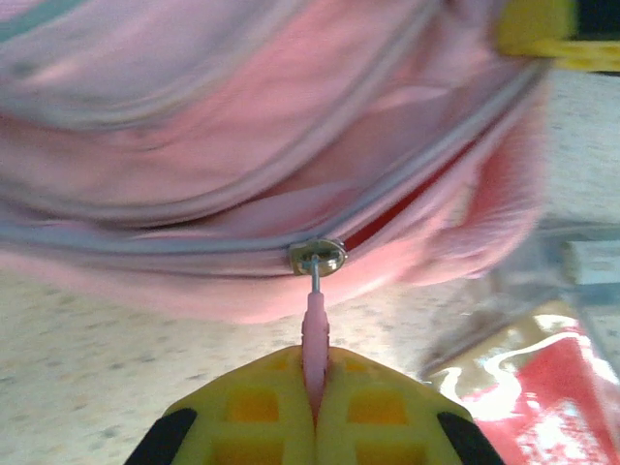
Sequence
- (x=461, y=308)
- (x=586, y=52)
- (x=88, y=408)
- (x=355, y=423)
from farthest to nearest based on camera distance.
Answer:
(x=461, y=308) → (x=88, y=408) → (x=586, y=52) → (x=355, y=423)

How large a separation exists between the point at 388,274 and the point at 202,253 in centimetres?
8.3

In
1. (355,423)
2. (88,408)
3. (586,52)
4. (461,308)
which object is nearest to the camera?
(355,423)

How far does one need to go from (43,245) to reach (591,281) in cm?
24.4

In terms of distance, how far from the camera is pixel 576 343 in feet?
0.583

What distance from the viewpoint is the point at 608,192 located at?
0.224 metres

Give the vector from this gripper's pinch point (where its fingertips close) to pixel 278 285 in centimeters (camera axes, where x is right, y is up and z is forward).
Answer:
(-1.3, 1.4, 5.2)

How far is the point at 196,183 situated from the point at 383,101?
0.276ft

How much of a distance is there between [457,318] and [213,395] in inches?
6.10

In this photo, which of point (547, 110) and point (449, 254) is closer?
point (449, 254)

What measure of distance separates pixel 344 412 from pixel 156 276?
0.324 feet

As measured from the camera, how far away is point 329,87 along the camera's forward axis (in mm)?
152

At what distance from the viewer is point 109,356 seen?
6.24 inches

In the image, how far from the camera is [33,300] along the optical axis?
0.157 meters

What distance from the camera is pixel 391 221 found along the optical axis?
0.474 ft

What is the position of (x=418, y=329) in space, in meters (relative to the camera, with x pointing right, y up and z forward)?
(0.054, -0.048, 0.186)

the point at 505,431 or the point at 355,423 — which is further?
the point at 505,431

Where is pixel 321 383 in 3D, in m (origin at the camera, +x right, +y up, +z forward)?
(0.002, -0.029, 0.072)

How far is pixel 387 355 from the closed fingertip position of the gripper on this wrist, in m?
0.098

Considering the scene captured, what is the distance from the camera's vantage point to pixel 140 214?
0.473ft

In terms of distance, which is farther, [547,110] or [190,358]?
[547,110]

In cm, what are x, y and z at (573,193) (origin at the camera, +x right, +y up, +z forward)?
(15.5, 2.3, 21.9)

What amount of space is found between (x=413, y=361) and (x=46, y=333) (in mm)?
164

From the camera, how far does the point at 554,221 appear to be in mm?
213

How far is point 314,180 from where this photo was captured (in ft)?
0.496

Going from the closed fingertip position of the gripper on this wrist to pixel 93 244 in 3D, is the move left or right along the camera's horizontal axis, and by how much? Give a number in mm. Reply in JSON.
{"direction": "left", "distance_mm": 78}

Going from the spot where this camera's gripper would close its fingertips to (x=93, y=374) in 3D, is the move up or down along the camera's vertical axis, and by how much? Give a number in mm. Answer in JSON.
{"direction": "down", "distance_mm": 25}
